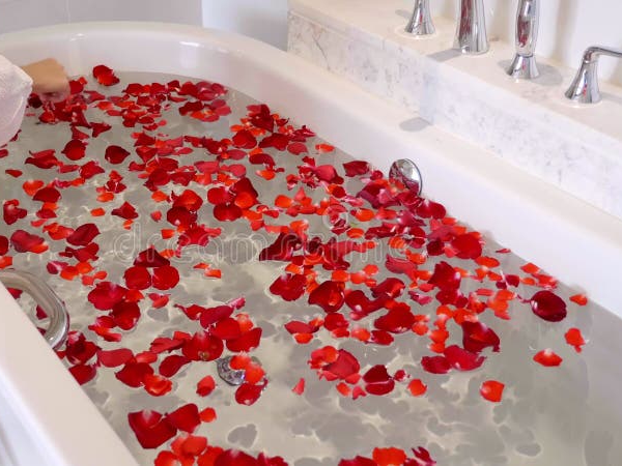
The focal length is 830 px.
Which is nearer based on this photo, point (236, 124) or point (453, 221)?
point (453, 221)

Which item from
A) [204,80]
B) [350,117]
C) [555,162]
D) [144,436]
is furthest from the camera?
[204,80]

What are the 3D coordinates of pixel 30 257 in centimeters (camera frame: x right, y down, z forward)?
(-57, 5, 167)

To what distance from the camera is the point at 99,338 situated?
148cm

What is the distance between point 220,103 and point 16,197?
23.6 inches

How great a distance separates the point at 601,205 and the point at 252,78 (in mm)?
980

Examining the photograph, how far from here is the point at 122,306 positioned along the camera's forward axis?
1528 millimetres

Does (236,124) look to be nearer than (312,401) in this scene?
No

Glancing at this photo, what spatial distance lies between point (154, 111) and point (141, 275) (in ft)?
2.16

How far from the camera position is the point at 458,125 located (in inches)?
67.8

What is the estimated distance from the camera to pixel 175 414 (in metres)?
1.30

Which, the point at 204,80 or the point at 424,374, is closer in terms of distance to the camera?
the point at 424,374

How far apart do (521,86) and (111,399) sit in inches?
37.5

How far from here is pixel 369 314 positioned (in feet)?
4.99

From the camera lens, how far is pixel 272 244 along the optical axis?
5.53 ft

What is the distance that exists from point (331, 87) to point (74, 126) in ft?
2.16

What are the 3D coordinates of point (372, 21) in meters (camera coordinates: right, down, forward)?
(0.14, -0.49, 1.92)

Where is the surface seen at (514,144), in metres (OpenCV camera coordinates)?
(0.39, -0.17, 1.61)

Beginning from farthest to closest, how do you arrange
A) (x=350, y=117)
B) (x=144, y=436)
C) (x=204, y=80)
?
(x=204, y=80) > (x=350, y=117) > (x=144, y=436)

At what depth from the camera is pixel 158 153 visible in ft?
6.45

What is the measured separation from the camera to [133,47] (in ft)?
7.43

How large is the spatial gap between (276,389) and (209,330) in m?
0.18

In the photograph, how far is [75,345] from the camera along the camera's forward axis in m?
1.43
